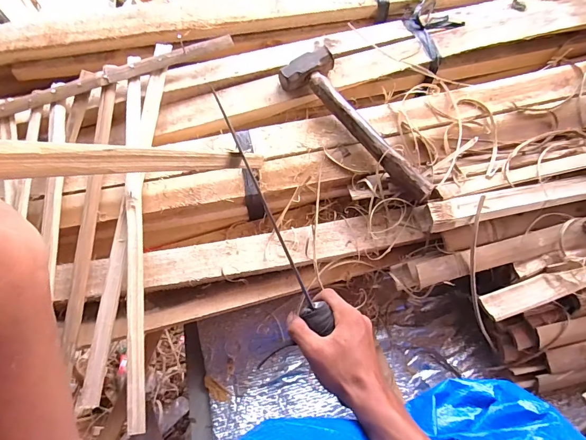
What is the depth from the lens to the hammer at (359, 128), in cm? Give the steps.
Opposite edges: (303, 54), (418, 202)
True size parallel to the image plane ≈ 25.7 cm
Apparent size = √((418 - 303)² + (202 - 54)²) = 187 px
Focal length ≈ 370 px
Depth = focal length · true size / apparent size = 370 · 25.7 / 187 = 50.9 cm
